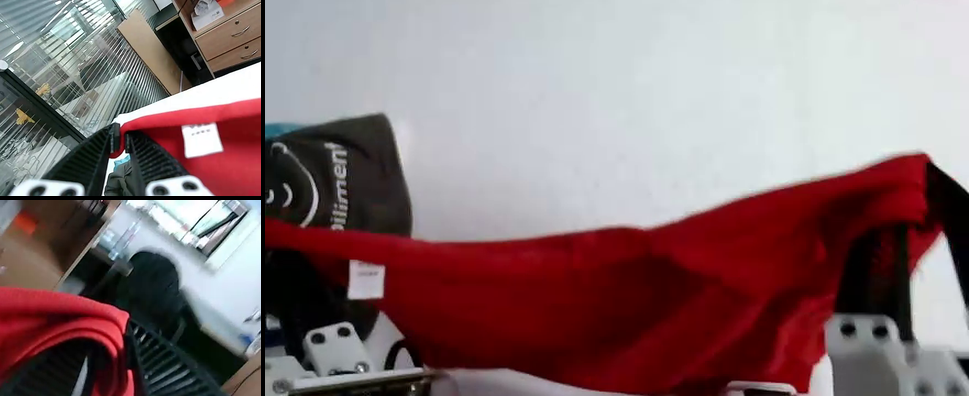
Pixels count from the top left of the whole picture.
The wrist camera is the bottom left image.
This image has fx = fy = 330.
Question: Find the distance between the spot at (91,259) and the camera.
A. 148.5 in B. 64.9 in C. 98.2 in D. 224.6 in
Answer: C

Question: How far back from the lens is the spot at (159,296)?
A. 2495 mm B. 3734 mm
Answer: A

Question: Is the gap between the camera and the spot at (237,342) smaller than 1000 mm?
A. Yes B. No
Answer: B

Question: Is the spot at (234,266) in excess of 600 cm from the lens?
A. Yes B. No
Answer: B

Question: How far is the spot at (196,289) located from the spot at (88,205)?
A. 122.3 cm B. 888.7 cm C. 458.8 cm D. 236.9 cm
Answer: A

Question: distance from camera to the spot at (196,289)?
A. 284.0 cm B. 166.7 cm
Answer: A

